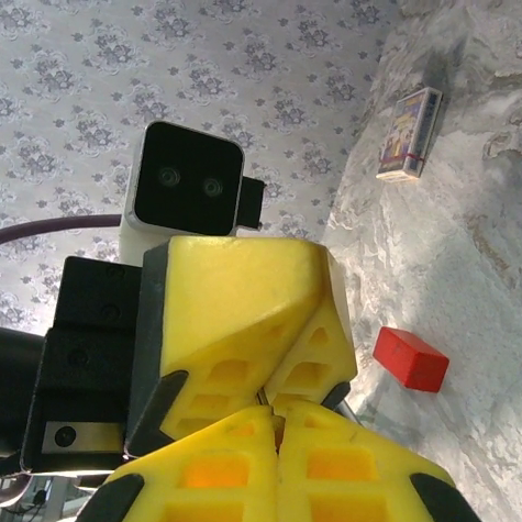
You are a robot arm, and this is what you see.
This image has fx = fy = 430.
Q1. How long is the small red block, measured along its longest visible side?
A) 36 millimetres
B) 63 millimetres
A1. B

